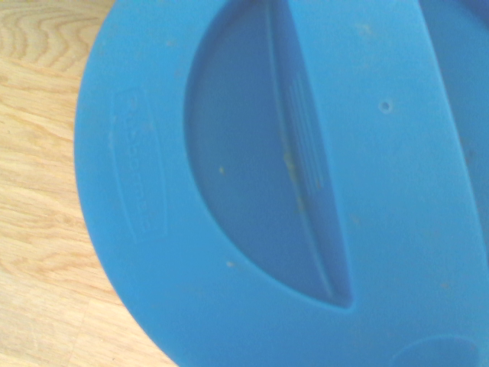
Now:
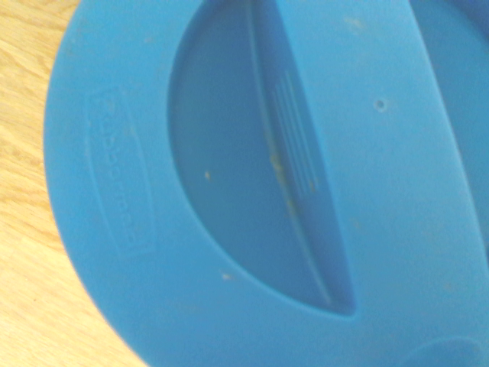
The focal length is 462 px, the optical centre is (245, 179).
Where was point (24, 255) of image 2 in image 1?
[95, 317]
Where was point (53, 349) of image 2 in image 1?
out of view
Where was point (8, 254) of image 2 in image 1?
[80, 319]
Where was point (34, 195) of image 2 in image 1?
[92, 257]
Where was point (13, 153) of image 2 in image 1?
[64, 220]
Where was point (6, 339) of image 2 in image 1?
out of view
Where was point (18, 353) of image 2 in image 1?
out of view
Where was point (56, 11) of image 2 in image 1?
[77, 75]
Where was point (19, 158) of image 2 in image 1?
[71, 224]
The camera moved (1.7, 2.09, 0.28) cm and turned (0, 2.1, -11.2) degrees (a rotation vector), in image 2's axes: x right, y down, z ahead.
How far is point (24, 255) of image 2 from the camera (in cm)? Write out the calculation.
Match in image 1: (95, 317)
Lens distortion: small
With the camera's turn undone = (95, 317) rotated by (0, -2.1, 11.2) degrees = (52, 285)
Shift in y = 285 - 255 = 30 px
Pixels from centre = 285 - 179 = 106 px
Depth = (focal length * move down - pixels from centre * move ahead) / shift = (462 * 2.09 - 106 * 0.28) / 30 = (965.58 - 29.68) / 30 = 935.9 / 30 = 31.2 cm
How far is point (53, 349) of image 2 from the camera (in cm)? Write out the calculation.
Match in image 1: out of view, so can't triangulate
Depth ~ 31.2 cm
